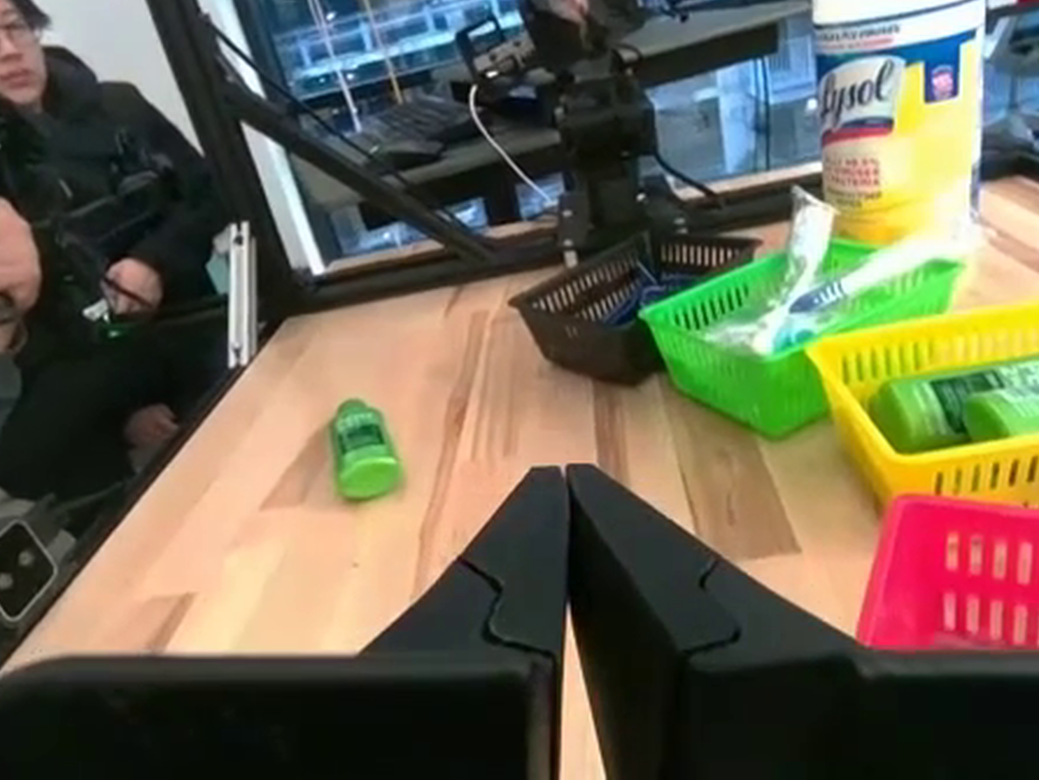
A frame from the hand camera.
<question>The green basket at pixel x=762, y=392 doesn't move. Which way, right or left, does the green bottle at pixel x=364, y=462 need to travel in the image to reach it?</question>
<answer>Right.</answer>
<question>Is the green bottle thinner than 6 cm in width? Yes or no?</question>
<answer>Yes.</answer>
